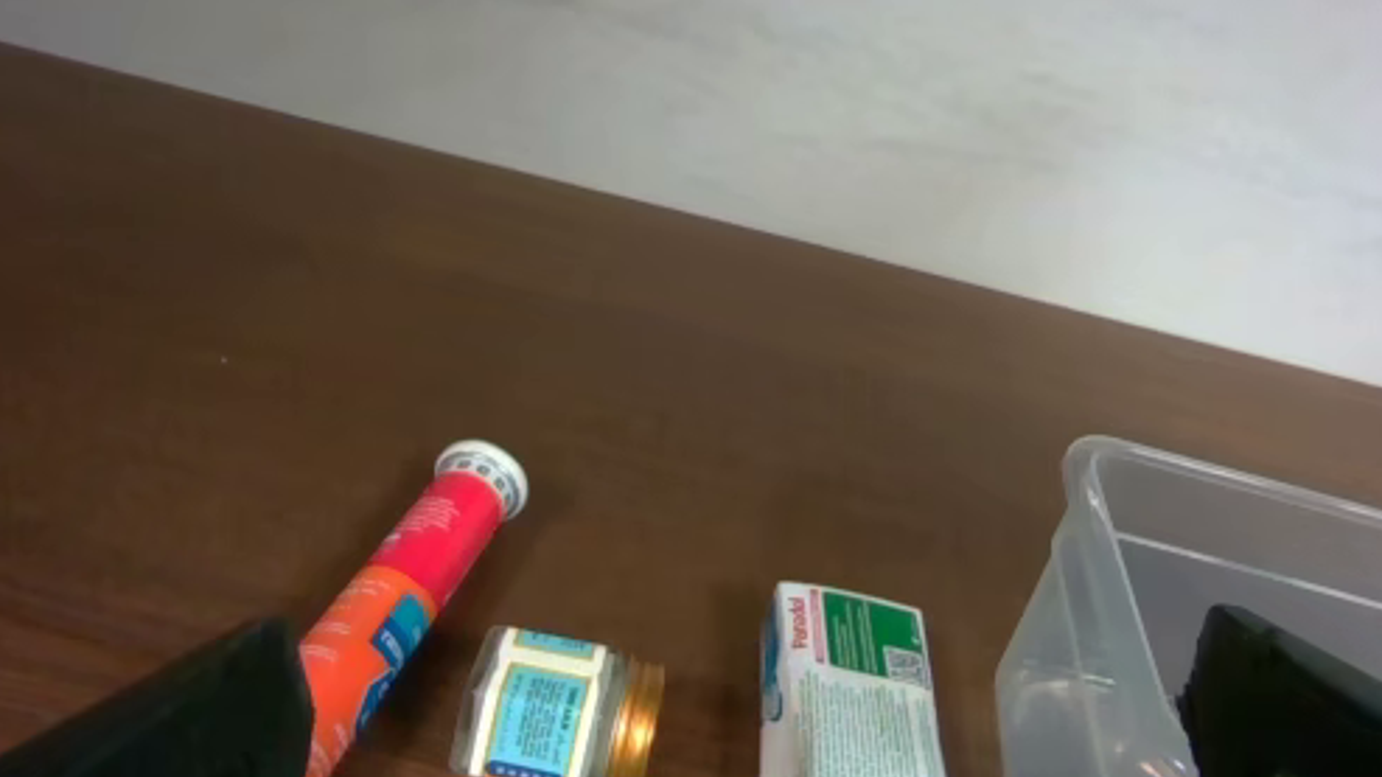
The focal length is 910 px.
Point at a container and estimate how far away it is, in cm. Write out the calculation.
Location: (564, 697)
Endpoints: (467, 695), (650, 736)
Span in the image = sqrt((650 - 467)**2 + (736 - 695)**2) = 188 px
Actual span ~ 4.9 cm
Distance = focal length * actual span / span in the image = 910 * 4.9 / 188 = 23.7 cm
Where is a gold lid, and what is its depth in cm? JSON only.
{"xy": [637, 713], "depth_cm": 24.2}
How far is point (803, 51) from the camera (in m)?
0.568
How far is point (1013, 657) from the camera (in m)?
0.322
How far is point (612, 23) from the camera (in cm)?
56.8
